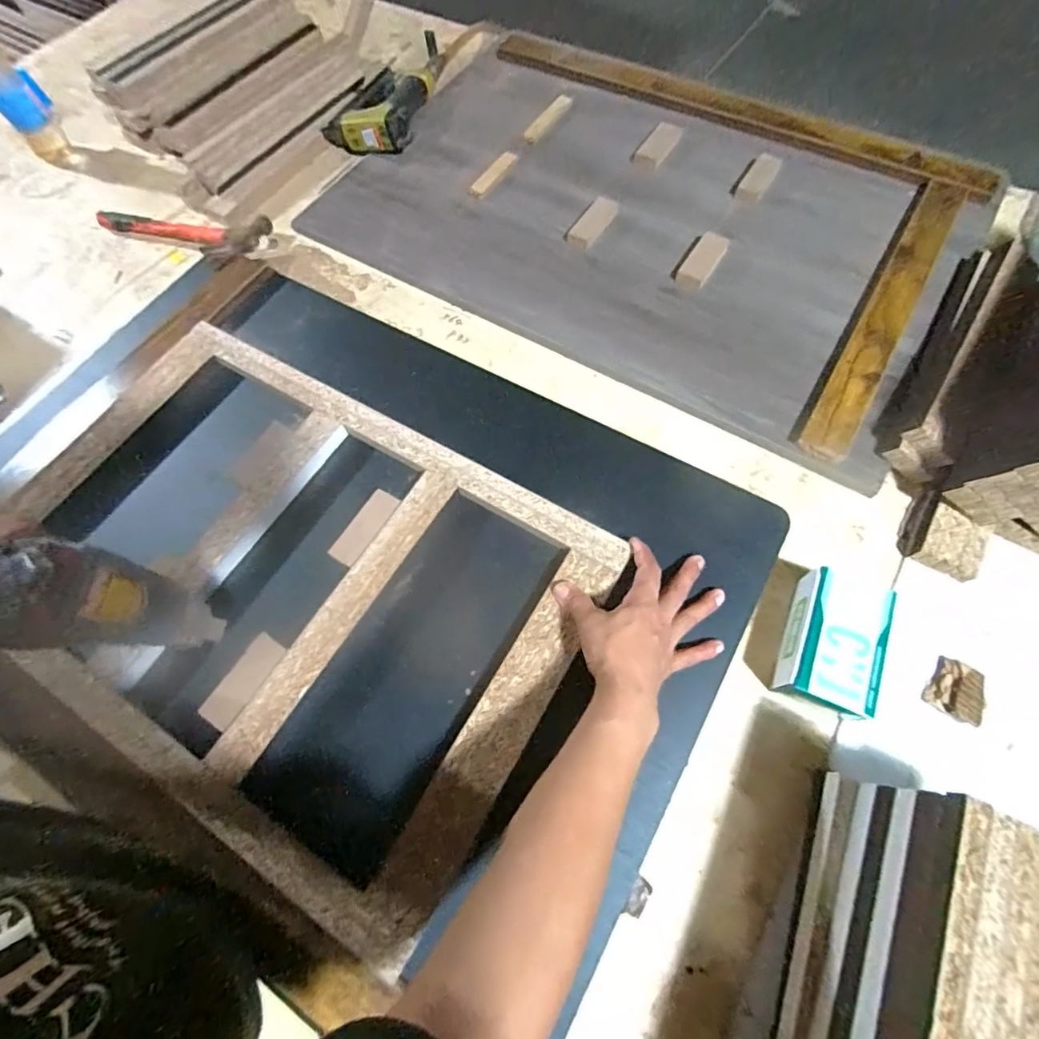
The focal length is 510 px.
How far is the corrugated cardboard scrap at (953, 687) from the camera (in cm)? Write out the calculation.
Endpoints: (924, 686), (983, 714)
Real size ~ 5.5 cm
Apparent size = sqrt((983 - 924)**2 + (714 - 686)**2) = 65 px
Depth = focal length * real size / apparent size = 510 * 5.5 / 65 = 43.2 cm
